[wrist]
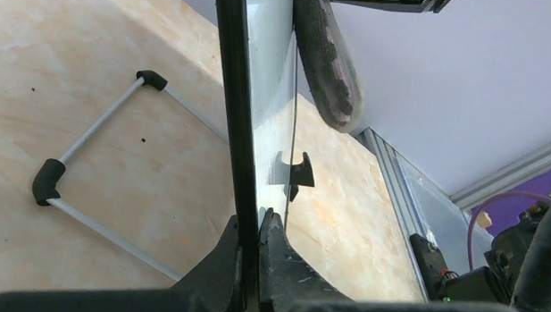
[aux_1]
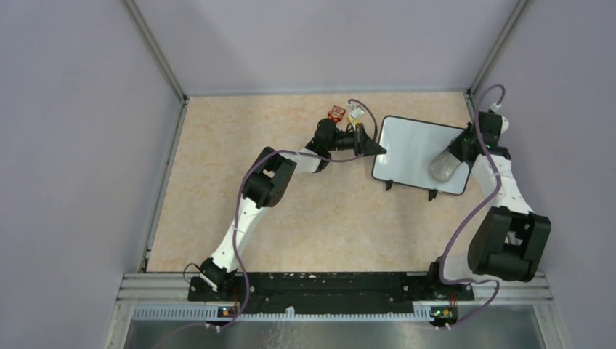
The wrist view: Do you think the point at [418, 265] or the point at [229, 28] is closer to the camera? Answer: The point at [229, 28]
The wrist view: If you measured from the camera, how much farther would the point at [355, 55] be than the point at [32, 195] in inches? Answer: About 15.9 inches
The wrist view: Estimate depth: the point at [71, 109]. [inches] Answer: About 9.3 inches
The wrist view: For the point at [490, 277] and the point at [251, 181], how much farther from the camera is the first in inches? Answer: About 13.7 inches
